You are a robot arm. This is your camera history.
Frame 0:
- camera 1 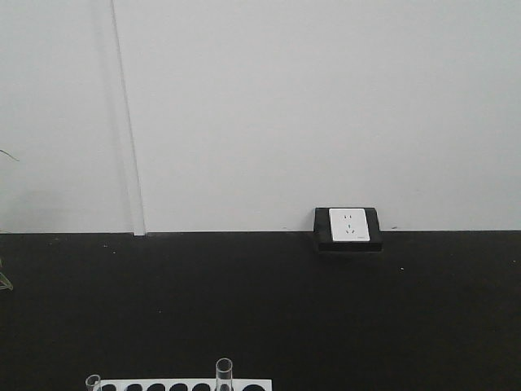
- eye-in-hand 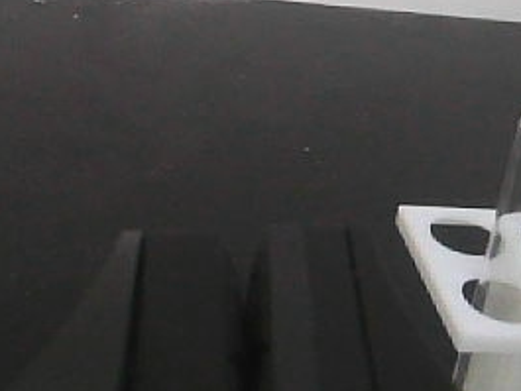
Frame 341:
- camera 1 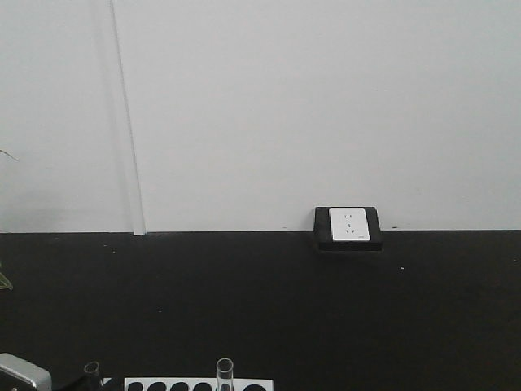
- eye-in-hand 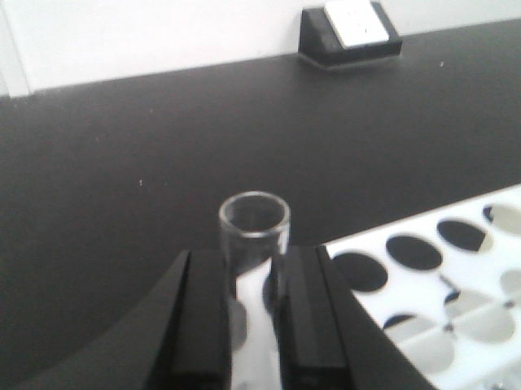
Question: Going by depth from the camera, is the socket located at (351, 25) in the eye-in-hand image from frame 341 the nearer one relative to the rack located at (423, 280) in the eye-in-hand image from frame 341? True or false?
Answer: False.

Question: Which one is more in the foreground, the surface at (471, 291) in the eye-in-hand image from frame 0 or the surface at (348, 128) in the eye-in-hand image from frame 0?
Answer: The surface at (471, 291) in the eye-in-hand image from frame 0.

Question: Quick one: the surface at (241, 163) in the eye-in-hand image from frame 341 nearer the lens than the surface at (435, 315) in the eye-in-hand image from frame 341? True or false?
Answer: False.

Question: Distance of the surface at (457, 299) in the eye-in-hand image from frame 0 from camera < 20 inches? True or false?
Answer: True.

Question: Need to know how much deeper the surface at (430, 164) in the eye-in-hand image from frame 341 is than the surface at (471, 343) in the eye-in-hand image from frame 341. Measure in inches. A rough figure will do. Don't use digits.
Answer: Ten inches.

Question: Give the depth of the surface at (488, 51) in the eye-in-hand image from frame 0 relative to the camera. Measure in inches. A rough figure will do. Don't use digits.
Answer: Thirty inches.

